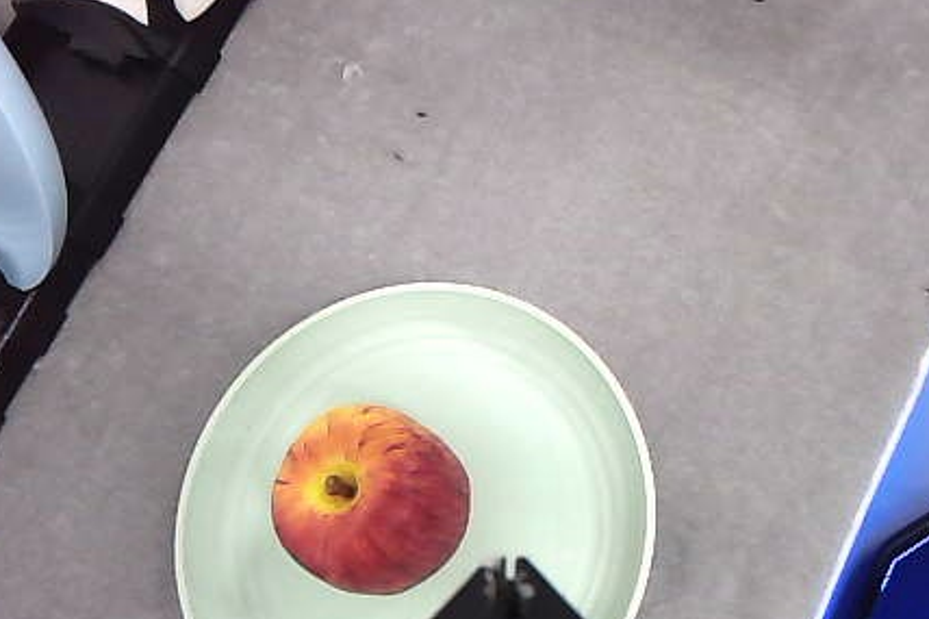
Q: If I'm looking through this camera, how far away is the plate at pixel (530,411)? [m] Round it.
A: Close to 0.42 m.
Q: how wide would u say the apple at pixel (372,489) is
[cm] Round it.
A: The apple at pixel (372,489): about 7 cm.
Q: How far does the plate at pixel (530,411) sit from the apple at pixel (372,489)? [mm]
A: Around 90 mm, point to point.
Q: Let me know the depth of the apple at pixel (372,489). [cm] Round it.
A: Approximately 36 cm.
